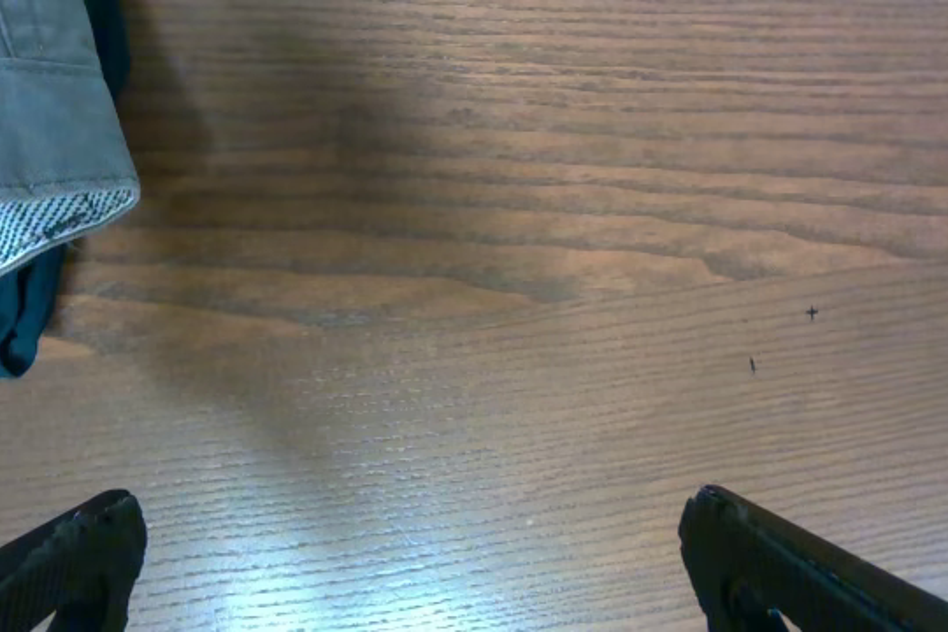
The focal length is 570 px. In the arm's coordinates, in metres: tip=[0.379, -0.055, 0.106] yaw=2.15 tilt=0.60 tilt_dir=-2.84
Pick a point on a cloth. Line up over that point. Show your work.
Cloth: pixel (14, 304)
Where the gripper would land: (352, 444)
Gap right in the picture ≈ -0.100 m
Gap up in the picture ≈ 0.044 m
Picture right, in the arm's axes = (cos(yaw), sin(yaw)) = (cos(2.15), sin(2.15)) = (-0.547, 0.837)
Picture up, in the arm's axes = (-sin(yaw), cos(yaw)) = (-0.837, -0.547)
Move = gap right × picture right + gap up × picture up = -0.100 × (-0.547, 0.837) + 0.044 × (-0.837, -0.547) = (0.018, -0.108) m
New position = tip + move = (0.379, -0.055) + (0.018, -0.108) = (0.397, -0.163) m
Distance to move = √(0.018² + (-0.108)²) = 0.109 m
Lined up before the move (within 0.02 m)? 0.109 ≥ 0.02, so no
